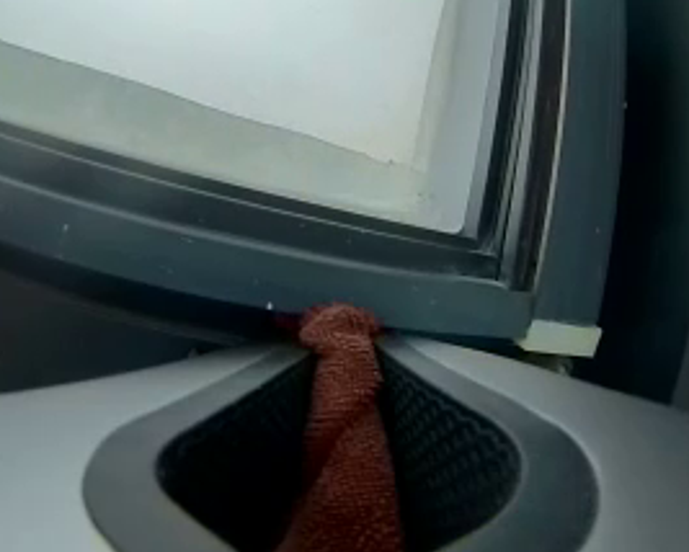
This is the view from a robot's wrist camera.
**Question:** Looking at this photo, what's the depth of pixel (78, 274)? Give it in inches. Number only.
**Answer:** 3.5

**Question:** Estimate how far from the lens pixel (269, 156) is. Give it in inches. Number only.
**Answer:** 6.8

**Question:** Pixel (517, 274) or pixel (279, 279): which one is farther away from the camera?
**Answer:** pixel (517, 274)

